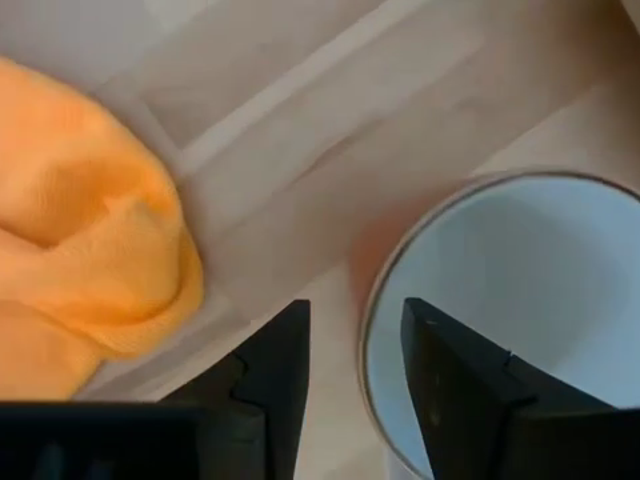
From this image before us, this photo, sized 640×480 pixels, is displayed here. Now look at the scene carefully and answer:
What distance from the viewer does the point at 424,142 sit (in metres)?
0.230

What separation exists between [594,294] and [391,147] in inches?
5.04

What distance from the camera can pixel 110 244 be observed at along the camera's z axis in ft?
0.598

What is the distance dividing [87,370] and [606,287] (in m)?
0.224

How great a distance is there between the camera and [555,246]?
0.412ft

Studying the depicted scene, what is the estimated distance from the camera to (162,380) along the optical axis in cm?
23.7

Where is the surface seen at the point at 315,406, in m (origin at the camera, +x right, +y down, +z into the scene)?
(-0.003, 0.094, 0.244)

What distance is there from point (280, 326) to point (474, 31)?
8.11 inches

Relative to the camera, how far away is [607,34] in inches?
8.95

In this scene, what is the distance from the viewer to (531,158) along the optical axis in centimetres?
23.4

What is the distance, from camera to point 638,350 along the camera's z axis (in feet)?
0.418

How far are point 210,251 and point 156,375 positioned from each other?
2.98 inches

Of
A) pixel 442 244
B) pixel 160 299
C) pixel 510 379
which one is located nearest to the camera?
pixel 510 379

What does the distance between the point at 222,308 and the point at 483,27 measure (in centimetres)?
20.3

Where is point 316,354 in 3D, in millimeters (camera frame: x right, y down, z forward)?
(-2, 64, 241)

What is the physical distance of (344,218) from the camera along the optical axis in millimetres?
232

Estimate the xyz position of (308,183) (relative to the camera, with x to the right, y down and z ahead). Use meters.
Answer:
(-0.006, -0.030, 0.229)

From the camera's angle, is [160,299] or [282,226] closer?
[160,299]

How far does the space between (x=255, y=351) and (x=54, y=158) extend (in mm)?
180

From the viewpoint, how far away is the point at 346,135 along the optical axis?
22.7 cm

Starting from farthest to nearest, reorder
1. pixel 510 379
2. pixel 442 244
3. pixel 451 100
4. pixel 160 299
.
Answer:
pixel 451 100, pixel 160 299, pixel 442 244, pixel 510 379

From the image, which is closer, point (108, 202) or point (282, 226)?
point (108, 202)

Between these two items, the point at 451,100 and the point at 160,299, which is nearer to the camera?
the point at 160,299
